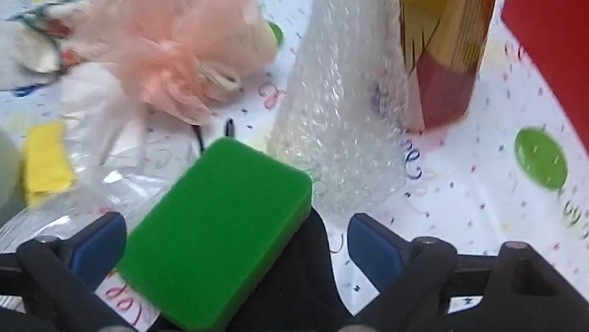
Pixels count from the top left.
Q: Looking at this photo, what's the depth of the green sponge (cm)?
A: 21.1 cm.
Q: The green sponge less wide than 20 cm? True or false?
A: True.
